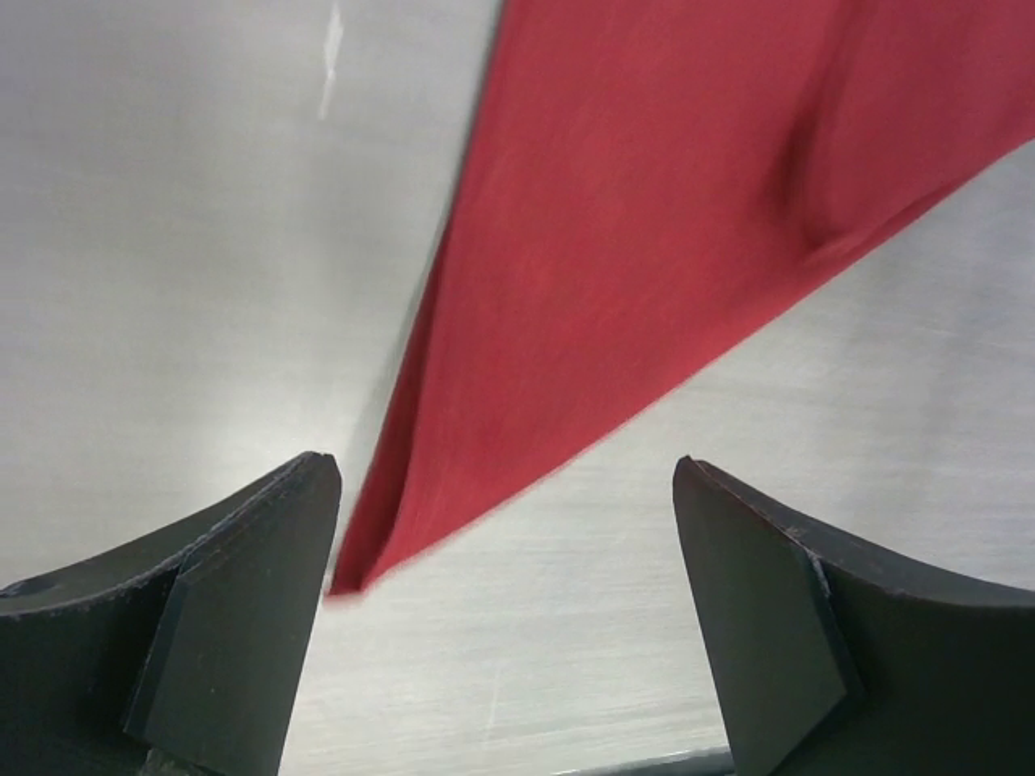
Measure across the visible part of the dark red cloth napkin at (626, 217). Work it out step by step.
Physical size ≈ 17.1 cm
Edge pixels: (498, 32), (721, 353)
Apparent size = √((721 − 498)² + (353 − 32)²) = 391 px
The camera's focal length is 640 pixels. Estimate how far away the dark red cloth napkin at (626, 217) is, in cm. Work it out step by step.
Distance = focal length × physical size / apparent size = 640 × 17.1 / 391 = 28.0 cm
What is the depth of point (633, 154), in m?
0.264
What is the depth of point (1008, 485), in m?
0.449
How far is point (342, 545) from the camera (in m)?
0.260
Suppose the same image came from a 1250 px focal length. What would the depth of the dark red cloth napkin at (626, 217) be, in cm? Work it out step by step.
Distance = focal length × physical size / apparent size = 1250 × 17.1 / 391 = 54.7 cm
